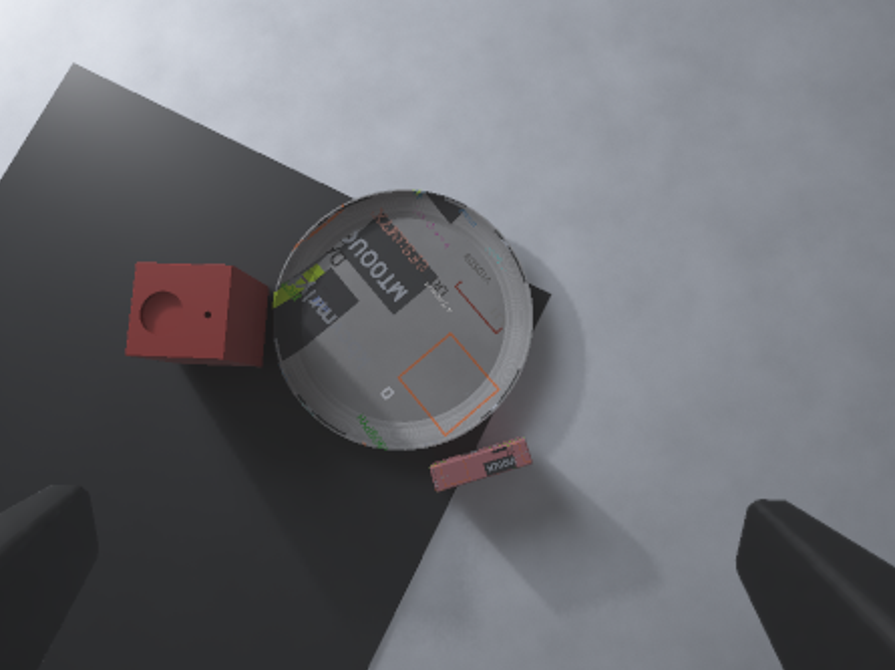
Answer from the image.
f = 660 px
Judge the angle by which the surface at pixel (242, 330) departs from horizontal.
approx. 90°
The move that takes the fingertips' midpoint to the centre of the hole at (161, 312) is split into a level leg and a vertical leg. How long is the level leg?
approx. 195mm
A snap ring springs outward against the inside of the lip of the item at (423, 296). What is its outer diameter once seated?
approx. 179mm
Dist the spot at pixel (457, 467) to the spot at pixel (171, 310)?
approx. 204mm
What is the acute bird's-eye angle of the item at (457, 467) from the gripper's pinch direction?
approx. 18°
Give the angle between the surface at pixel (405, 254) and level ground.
approx. 0°
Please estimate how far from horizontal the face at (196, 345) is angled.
approx. 0°
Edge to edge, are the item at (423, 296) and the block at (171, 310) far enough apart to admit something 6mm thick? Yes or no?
yes
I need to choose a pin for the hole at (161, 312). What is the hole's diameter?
approx. 27mm
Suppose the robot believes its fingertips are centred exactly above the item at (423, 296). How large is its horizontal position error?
approx. 88mm
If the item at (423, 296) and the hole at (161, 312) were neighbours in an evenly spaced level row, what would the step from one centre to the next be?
approx. 142mm
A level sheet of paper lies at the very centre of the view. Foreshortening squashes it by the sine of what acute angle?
approx. 84°
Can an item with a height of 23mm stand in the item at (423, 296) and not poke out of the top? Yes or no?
no
